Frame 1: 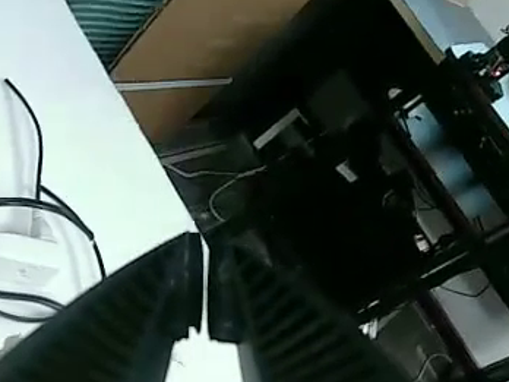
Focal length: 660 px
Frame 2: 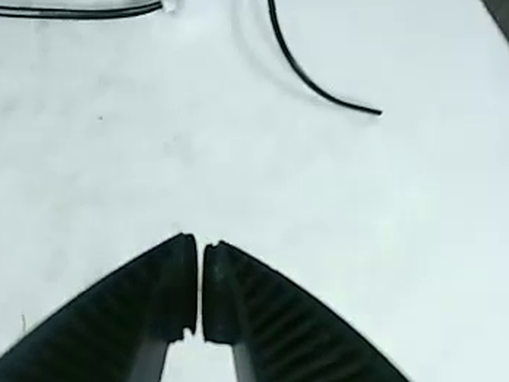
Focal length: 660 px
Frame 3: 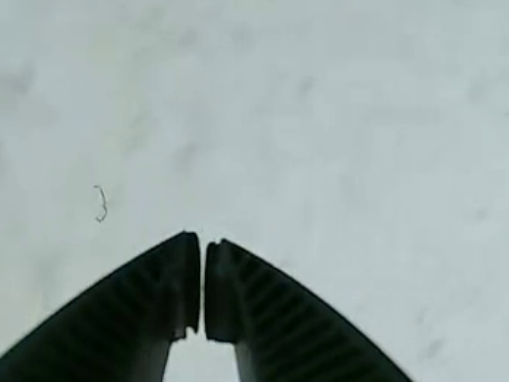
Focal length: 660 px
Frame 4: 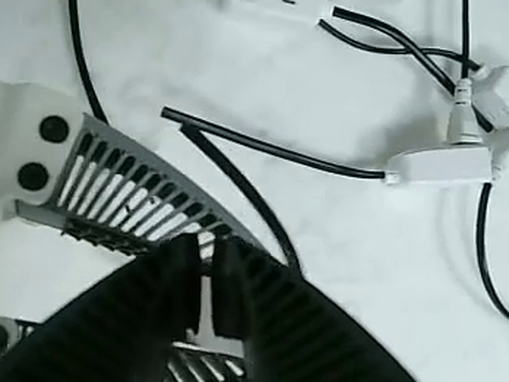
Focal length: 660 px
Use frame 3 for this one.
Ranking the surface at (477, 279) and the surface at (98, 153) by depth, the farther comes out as the surface at (477, 279).
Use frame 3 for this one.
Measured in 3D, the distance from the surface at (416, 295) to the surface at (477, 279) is 0.1 ft.
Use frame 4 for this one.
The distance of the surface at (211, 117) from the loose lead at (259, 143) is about 0.1 ft.
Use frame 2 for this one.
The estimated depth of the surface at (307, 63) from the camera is 1.3 ft.
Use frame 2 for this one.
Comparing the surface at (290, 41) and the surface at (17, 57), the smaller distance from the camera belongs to the surface at (17, 57).
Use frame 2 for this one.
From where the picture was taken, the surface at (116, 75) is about 1.1 ft away.
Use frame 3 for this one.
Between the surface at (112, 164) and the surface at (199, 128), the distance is 0.1 ft.
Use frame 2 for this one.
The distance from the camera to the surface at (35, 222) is 1.0 ft.
